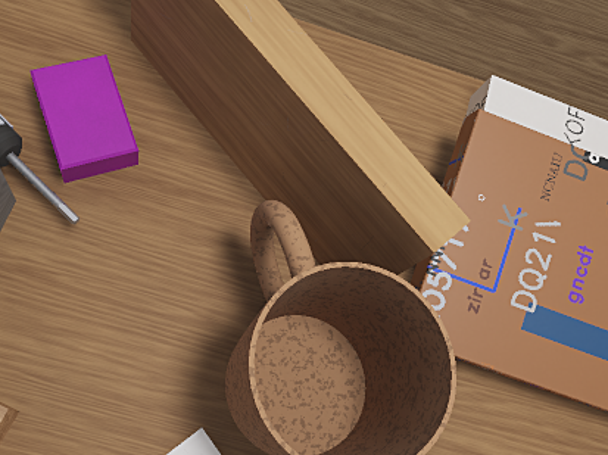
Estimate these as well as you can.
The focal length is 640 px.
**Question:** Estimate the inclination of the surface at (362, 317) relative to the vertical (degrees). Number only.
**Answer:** 3

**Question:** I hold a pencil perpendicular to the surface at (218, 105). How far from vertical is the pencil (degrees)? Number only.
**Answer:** 90

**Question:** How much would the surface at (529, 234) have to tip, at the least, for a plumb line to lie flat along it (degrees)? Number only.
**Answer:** 77

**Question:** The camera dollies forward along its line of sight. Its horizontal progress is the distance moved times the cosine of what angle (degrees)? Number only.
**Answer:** 66

